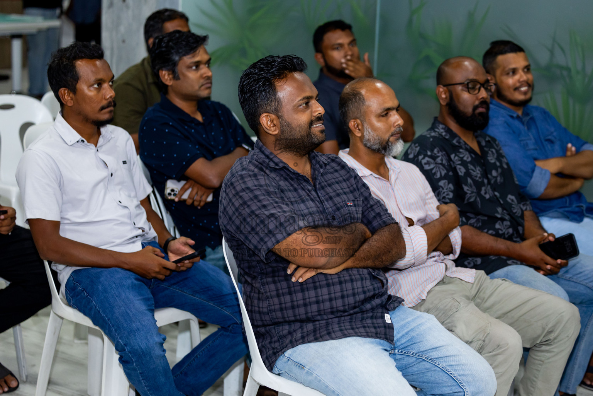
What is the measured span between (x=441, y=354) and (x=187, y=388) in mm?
1113

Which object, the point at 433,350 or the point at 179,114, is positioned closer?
the point at 433,350

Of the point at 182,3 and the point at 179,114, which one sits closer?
the point at 179,114

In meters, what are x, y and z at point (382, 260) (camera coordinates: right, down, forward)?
(0.28, 0.20, 3.55)

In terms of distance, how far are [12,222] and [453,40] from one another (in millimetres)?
3581

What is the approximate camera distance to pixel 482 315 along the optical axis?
394cm

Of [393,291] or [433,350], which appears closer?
[433,350]

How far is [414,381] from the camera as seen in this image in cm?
345

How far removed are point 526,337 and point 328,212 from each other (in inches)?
43.1

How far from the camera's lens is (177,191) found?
502 cm

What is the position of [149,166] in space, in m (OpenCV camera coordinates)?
(-0.68, -0.15, 5.04)

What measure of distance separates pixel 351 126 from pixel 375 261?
120cm

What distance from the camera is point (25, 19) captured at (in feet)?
39.5

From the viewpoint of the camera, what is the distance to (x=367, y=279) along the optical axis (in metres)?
3.47

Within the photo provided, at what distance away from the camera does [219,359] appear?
13.5 feet

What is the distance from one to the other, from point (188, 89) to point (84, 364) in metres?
1.40

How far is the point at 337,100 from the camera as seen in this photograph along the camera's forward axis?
21.3ft

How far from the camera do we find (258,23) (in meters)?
7.52

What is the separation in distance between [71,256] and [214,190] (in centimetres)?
127

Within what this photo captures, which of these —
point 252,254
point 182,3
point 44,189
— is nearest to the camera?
point 252,254

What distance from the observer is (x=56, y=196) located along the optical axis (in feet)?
13.0

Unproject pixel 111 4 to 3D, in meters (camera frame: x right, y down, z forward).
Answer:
(-1.30, -1.36, 7.69)

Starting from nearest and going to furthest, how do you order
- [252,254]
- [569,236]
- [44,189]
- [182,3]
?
[252,254]
[44,189]
[569,236]
[182,3]
